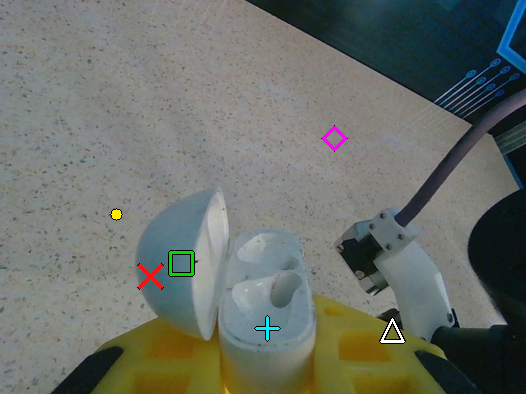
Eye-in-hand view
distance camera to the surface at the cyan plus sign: 6.1 centimeters
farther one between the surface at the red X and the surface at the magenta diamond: the surface at the magenta diamond
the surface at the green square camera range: 5.9 centimeters
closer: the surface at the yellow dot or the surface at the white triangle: the surface at the white triangle
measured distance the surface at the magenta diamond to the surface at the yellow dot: 30.3 centimeters
